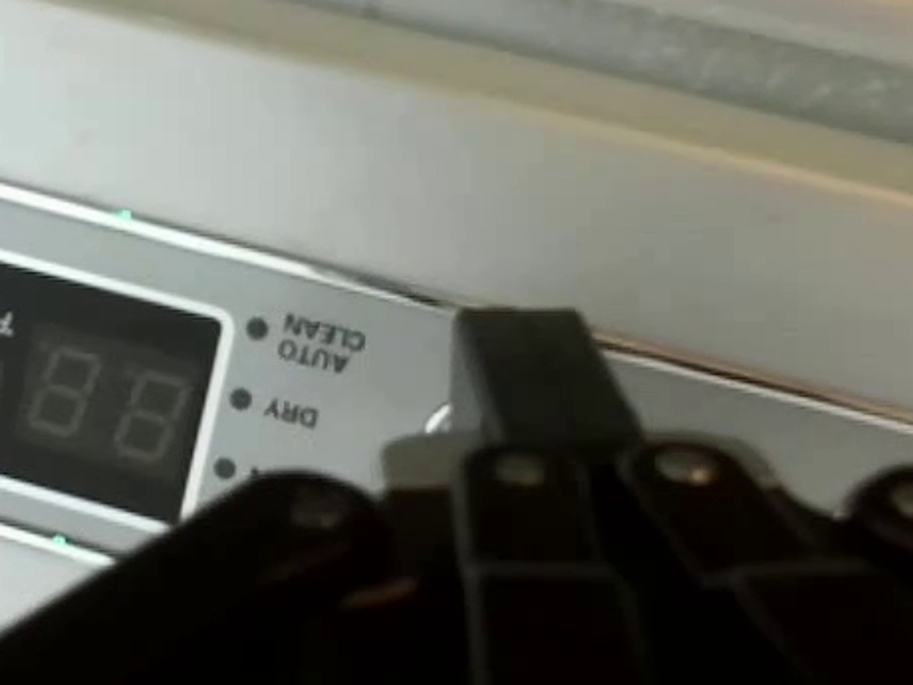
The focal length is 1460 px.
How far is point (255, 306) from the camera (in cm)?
19.6
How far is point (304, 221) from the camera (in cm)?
19.4
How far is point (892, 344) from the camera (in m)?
0.183
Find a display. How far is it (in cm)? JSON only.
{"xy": [68, 366], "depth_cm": 20.1}
